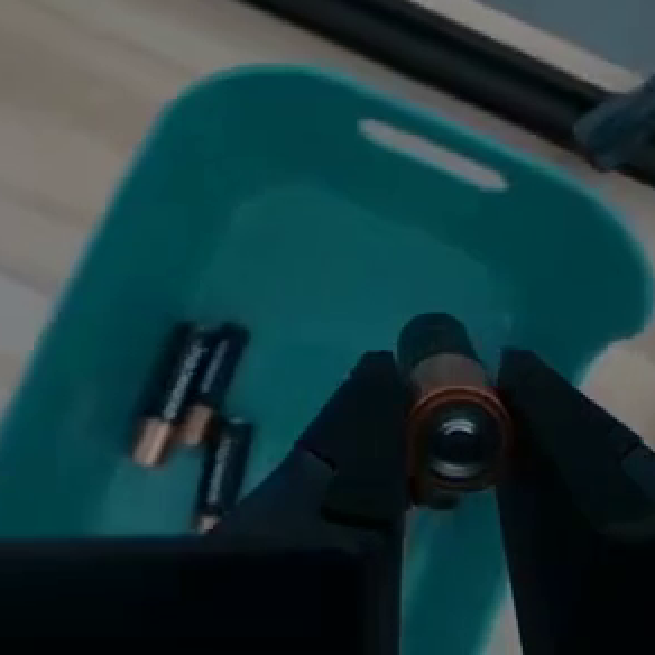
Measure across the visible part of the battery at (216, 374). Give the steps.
Physical size ≈ 4.3 cm
Edge pixels: (189, 445), (235, 326)
Apparent size = sqrt((235 - 189)^2 + (445 - 326)^2) = 128 px
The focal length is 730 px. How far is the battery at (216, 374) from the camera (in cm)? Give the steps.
Distance = focal length * physical size / apparent size = 730 * 4.3 / 128 = 24.5 cm
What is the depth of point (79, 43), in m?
0.28
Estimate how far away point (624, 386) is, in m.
0.27
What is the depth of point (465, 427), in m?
0.09
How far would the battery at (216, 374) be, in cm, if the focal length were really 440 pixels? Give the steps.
Distance = focal length * physical size / apparent size = 440 * 4.3 / 128 = 14.8 cm
